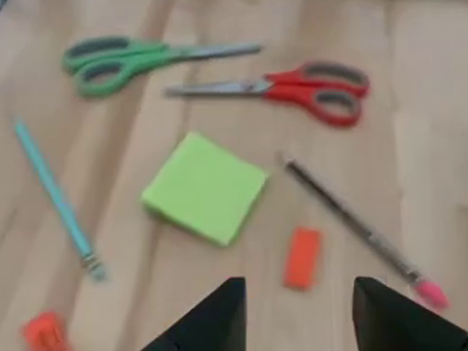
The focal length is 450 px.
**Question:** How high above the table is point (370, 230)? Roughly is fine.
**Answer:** 0 inches

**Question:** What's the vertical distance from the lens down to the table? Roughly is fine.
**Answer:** 12 inches

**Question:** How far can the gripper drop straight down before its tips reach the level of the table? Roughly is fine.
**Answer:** 8 inches

